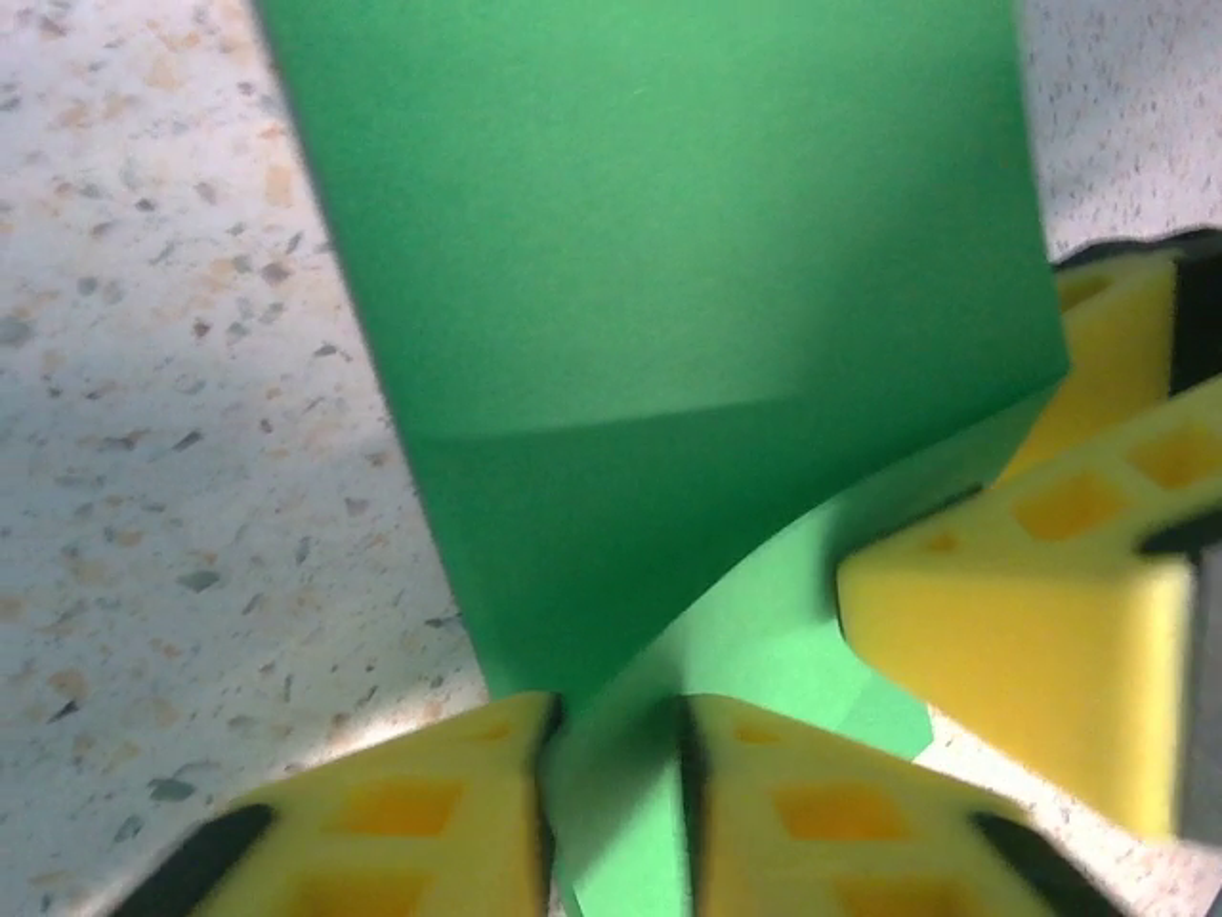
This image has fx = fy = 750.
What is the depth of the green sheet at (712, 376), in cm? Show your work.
Real size: about 10.0 cm
Opposite edges: (380, 376), (1058, 376)
Size in the image = 1058 - 380 = 678 px
Distance from the camera = focal length * real size / size in the image = 750 * 10.0 / 678 = 11.1 cm
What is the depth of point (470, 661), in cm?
11.4
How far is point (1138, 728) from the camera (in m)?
0.07
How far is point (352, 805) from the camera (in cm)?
6.6
